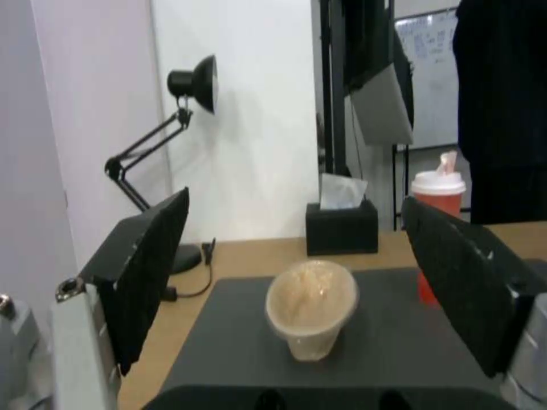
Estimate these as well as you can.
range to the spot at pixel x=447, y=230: 0.10 m.
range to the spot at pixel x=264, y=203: 0.97 m.
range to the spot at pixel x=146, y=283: 0.10 m.
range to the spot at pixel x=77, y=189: 1.02 m.
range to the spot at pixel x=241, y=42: 0.91 m.
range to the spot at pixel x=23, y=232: 0.86 m.
